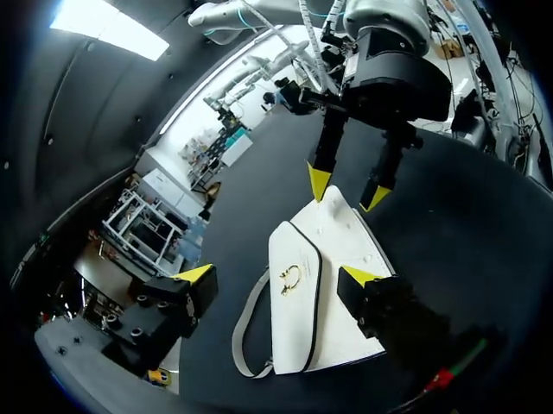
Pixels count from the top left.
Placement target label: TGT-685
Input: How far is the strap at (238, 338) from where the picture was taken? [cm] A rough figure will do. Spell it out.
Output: Twenty-three centimetres.
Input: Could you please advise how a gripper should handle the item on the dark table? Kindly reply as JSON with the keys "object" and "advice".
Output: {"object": "white bag", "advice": "Grip it gently by an edge, avoid scratching the gold-coloured metal piece, and keep the strap from snagging."}
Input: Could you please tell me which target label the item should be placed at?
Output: TGT-685
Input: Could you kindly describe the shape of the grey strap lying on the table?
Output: The strap bends in a curved loop.
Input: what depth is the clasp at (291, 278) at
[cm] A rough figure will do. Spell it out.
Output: Nineteen centimetres.
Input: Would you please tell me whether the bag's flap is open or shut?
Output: Open
